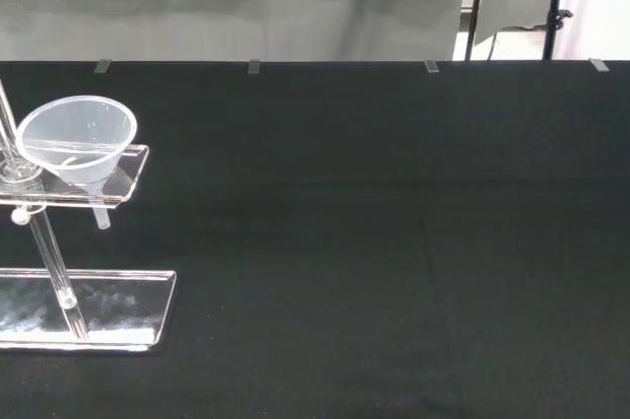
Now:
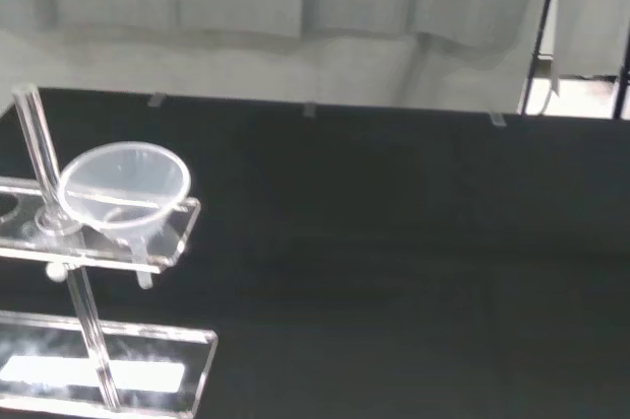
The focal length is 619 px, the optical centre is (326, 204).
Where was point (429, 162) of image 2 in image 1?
[368, 110]
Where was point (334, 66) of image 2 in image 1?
[277, 25]
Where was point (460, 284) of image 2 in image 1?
[396, 215]
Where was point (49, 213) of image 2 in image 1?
[9, 165]
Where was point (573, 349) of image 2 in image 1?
[495, 263]
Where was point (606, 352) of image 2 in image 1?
[523, 263]
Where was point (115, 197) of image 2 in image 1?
[70, 147]
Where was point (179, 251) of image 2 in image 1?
[131, 189]
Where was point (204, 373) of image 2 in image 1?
[167, 305]
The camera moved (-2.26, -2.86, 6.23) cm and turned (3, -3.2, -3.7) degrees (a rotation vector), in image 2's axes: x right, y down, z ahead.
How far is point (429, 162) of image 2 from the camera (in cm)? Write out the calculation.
Match in image 1: (368, 110)
Lens distortion: small
With the camera's turn undone = (368, 110) rotated by (-3, 3.2, 3.7) degrees = (407, 146)
Disparity in x = 407 - 429 = -22 px
Pixels from centre = 407 - 326 = 81 px
Depth = (focal length × move right - pixels from centre × move ahead) / disparity = (619 × (-2.26) - 81 × 6.23) / (-22) = (-1398.94 - 504.63) / (-22) = -1903.57 / (-22) = 86.5 cm
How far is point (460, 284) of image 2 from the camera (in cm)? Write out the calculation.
Match in image 1: (396, 215)
Lens distortion: small
With the camera's turn undone = (396, 215) rotated by (-3, 3.2, 3.7) degrees = (430, 253)
Disparity in y = 253 - 284 = -31 px
Pixels from centre = 253 - 204 = 49 px
Depth = (focal length × move down - pixels from centre × move ahead) / disparity = (619 × (-2.86) - 49 × 6.23) / (-31) = (-1770.34 - 305.27) / (-31) = -2075.61 / (-31) = 67.0 cm
